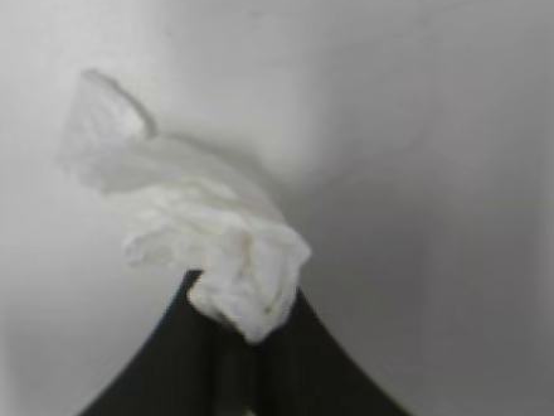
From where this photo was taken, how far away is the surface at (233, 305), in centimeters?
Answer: 10.3 centimeters
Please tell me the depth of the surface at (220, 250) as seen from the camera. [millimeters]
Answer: 110 millimeters
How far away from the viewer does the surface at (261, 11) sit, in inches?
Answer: 4.5 inches
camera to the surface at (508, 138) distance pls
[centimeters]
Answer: 12.7 centimeters
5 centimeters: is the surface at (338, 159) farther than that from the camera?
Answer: Yes
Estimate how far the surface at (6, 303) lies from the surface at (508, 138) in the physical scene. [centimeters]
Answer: 10.9 centimeters
